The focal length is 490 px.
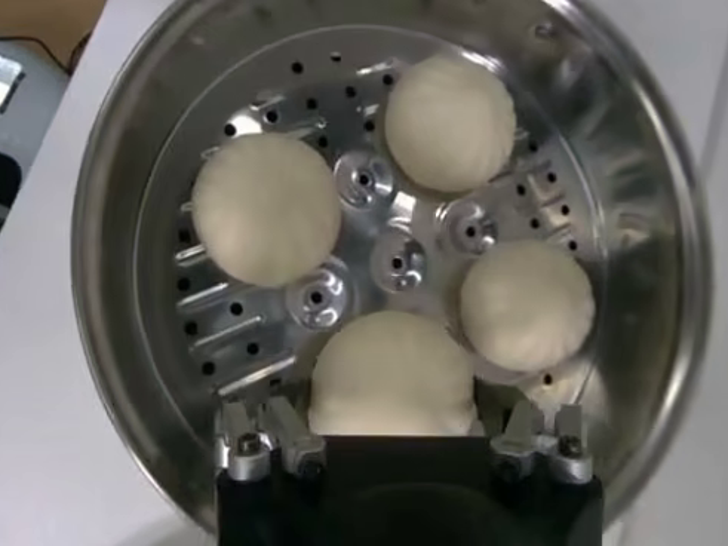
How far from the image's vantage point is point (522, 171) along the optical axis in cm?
29.5

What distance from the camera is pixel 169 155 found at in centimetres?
24.7

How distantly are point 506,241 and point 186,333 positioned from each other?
0.187 m

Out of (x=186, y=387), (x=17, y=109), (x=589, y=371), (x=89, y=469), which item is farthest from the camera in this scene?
(x=17, y=109)

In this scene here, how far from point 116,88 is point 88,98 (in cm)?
24.4

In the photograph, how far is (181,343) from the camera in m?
0.244

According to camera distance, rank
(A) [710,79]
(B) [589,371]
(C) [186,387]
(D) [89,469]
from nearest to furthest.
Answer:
(C) [186,387]
(B) [589,371]
(D) [89,469]
(A) [710,79]

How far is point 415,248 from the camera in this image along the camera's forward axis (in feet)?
0.908

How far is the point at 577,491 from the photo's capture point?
0.456 ft

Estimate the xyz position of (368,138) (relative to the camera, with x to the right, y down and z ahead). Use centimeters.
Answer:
(0.3, -7.7, 28.0)

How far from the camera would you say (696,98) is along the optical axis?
521mm

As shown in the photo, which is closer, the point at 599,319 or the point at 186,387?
the point at 186,387

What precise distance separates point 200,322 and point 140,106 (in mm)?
107

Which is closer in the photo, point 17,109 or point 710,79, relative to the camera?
point 710,79

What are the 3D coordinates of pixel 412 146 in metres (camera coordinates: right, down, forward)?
(0.026, -0.068, 0.261)

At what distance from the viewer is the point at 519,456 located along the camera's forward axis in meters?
0.143

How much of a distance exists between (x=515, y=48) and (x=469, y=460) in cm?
23.2

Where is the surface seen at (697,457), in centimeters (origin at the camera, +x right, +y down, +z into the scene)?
(31.8, 17.6, 45.3)

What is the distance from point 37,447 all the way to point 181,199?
0.250 metres

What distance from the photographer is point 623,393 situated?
24.4cm

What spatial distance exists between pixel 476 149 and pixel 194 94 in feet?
0.483

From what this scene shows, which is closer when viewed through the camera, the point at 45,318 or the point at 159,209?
the point at 159,209

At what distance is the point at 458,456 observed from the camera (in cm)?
15.1
